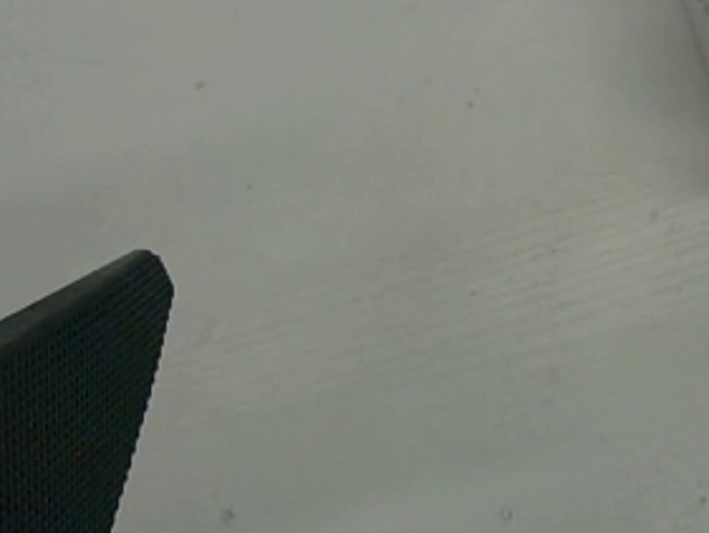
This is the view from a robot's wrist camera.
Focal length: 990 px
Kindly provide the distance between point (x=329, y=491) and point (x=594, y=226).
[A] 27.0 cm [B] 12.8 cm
B
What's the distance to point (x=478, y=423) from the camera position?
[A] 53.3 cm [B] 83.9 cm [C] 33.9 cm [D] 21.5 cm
C
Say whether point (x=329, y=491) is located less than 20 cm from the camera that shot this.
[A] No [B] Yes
A
